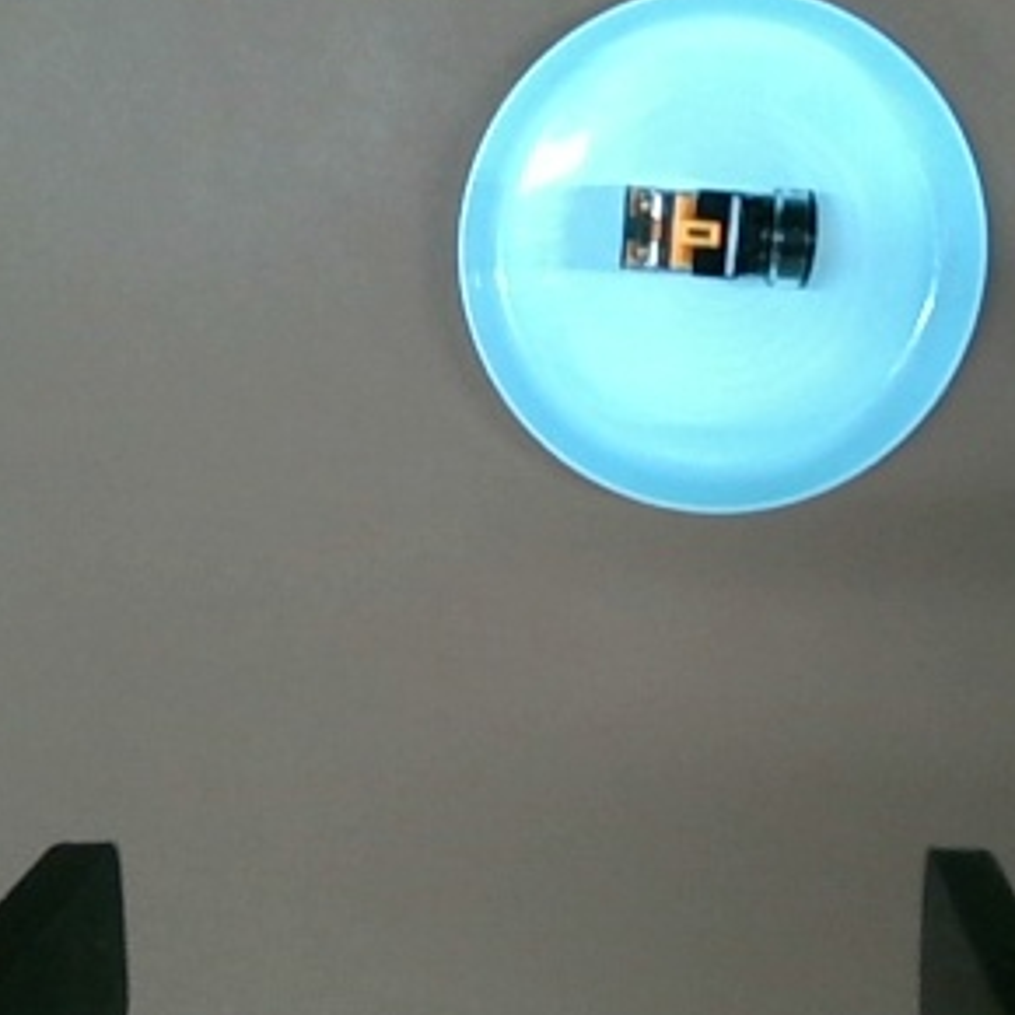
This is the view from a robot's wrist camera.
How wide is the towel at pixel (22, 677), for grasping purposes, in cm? I don't see any towel in this image.
